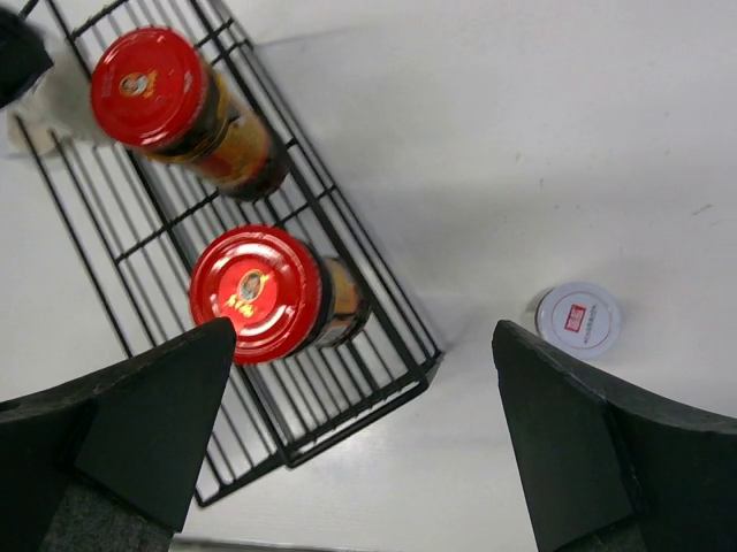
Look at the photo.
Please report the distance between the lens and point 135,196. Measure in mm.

About 544 mm

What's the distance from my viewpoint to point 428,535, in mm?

About 449 mm

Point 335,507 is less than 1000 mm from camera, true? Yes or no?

Yes

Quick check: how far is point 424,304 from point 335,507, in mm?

About 231 mm

